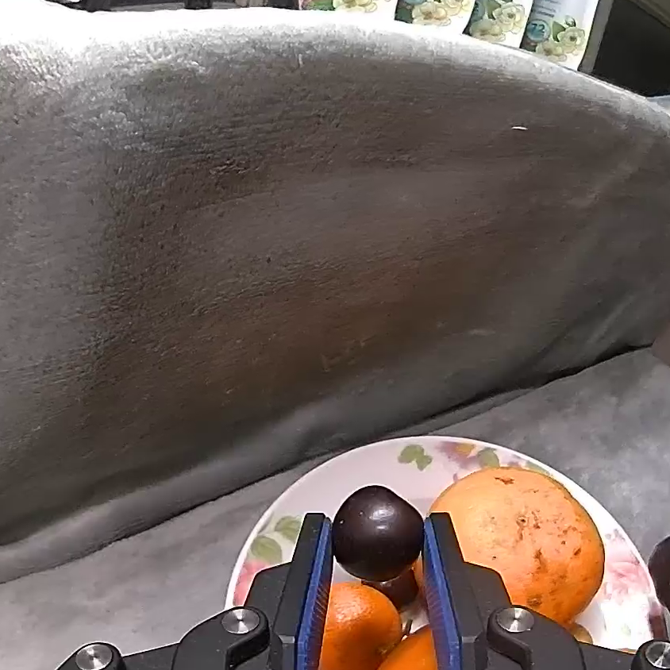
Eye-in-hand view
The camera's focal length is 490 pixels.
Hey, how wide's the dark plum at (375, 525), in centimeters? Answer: 2.3 centimeters.
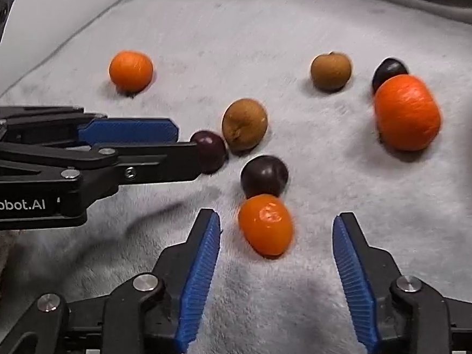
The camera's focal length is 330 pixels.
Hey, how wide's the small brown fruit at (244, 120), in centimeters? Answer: 2.8 centimeters.
